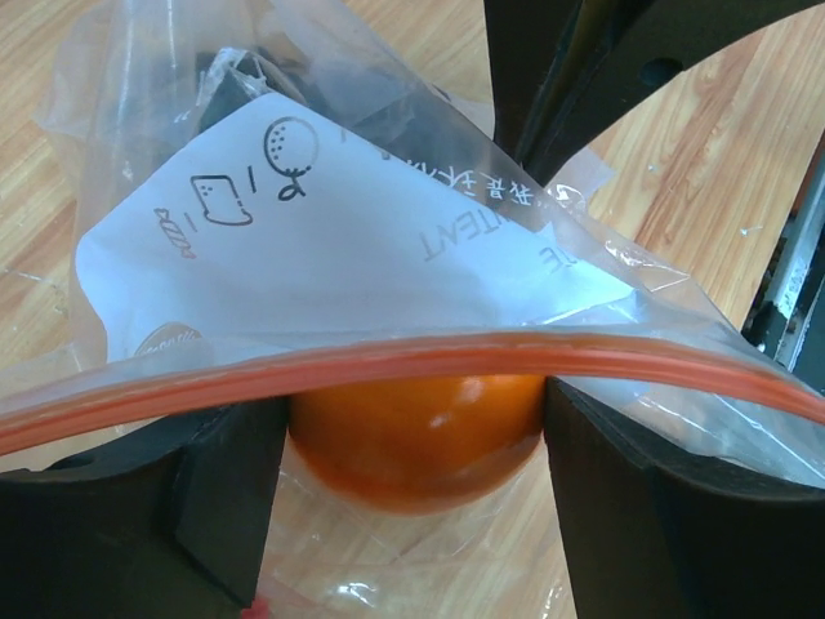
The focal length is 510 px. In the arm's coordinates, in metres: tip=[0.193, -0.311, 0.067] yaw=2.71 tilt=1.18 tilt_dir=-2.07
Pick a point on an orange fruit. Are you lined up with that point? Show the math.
Orange fruit: at (414, 445)
Going straight down, the gripper lands at: (393, 401)
Offset right in the image ≈ -0.006 m, after correcting for the viewing angle (in raw pixels, the point is right of the landing spot)
Offset up in the image ≈ -0.021 m
Image right, in the arm's axes = (cos(yaw), sin(yaw)) = (cos(2.71), sin(2.71)) = (-0.908, 0.418)
Image up, in the arm's axes = (-sin(yaw), cos(yaw)) = (-0.418, -0.908)
Move = offset right × image right + offset up × image up = -0.006 × (-0.908, 0.418) + (-0.021) × (-0.418, -0.908) = (0.014, 0.017) m
Goal = tip + move = (0.193, -0.311) + (0.014, 0.017) = (0.207, -0.294) m
Length of the move = √(0.014² + 0.017²) = 0.022 m
Lined up (within 0.02 m)? 0.022 ≥ 0.02, so no
